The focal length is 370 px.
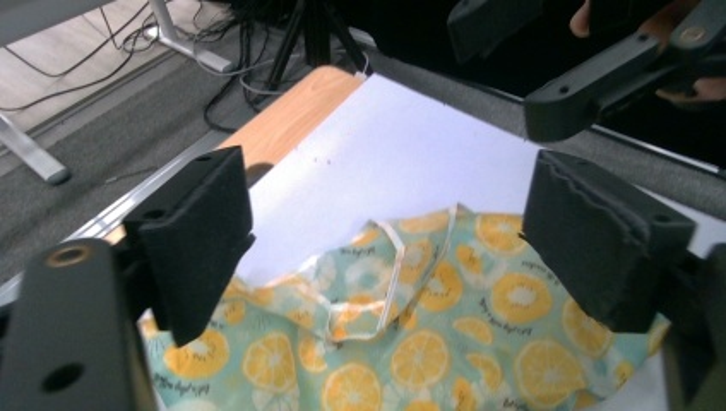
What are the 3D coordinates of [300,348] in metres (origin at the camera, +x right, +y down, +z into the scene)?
(-0.053, 0.121, 0.315)

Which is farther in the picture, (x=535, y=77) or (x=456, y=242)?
(x=535, y=77)

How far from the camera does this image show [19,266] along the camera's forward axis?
1.027 m

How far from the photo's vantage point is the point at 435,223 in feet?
1.123

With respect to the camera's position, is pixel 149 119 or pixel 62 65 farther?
pixel 62 65

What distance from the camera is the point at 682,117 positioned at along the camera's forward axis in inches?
43.88

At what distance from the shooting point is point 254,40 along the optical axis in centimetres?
172.0

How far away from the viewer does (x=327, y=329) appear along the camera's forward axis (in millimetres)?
321

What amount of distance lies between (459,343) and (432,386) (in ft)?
0.143

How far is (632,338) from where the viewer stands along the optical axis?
30.3 cm

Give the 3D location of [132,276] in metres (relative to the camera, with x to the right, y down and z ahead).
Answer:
(-0.042, 0.013, 0.068)

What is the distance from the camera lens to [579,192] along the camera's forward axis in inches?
3.31

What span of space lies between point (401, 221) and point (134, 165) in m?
1.215

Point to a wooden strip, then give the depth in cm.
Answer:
[291, 119], 54.6 cm

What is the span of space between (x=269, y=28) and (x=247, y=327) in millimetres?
1792

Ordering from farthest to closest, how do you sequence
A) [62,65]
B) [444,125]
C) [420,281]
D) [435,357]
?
[62,65] → [444,125] → [420,281] → [435,357]

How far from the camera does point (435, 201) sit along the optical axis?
1.476 feet

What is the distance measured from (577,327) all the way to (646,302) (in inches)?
10.38
